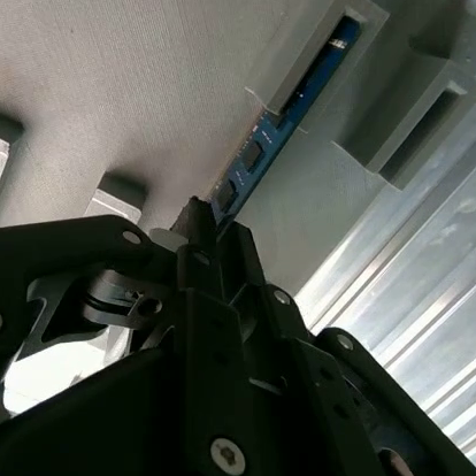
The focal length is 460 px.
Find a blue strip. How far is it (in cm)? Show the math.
Position in the image: (273, 130)
Edges: (215, 214), (349, 19)
Size in pixels = √((349 - 215)² + (214 - 19)²) = 237 px
Physical size ≈ 6.8 cm
Depth = focal length · physical size / size in pixels = 460 · 6.8 / 237 = 13.2 cm
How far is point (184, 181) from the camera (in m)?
0.162
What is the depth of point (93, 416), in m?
0.070
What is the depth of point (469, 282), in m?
0.190
